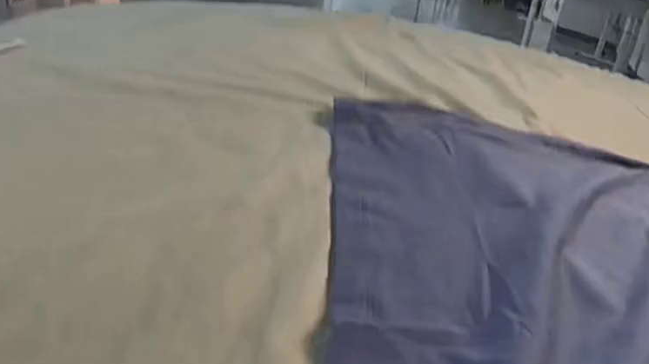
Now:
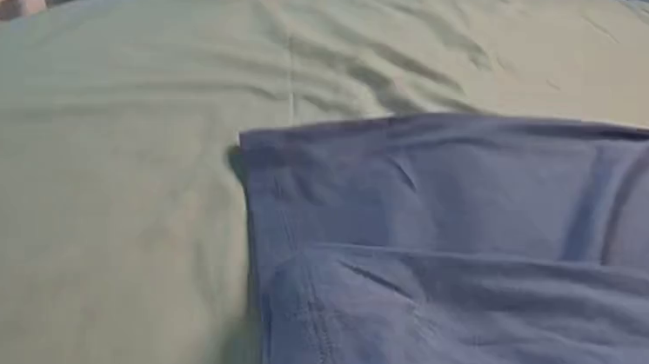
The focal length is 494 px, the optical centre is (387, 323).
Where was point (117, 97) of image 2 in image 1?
[199, 89]
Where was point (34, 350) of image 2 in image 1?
[100, 274]
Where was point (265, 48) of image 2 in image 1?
[341, 76]
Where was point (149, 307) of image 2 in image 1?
[216, 260]
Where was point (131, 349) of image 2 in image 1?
[196, 290]
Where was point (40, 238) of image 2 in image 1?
[117, 187]
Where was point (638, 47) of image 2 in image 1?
out of view
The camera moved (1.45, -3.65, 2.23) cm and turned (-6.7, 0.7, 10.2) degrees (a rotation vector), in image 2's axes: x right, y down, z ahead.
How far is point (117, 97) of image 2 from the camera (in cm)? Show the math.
In image 1: (199, 89)
Lens distortion: too large to triangulate
Estimated depth ≈ 37.6 cm
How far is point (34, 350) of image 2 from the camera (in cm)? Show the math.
In image 1: (100, 274)
Lens distortion: too large to triangulate
Estimated depth ≈ 19.3 cm
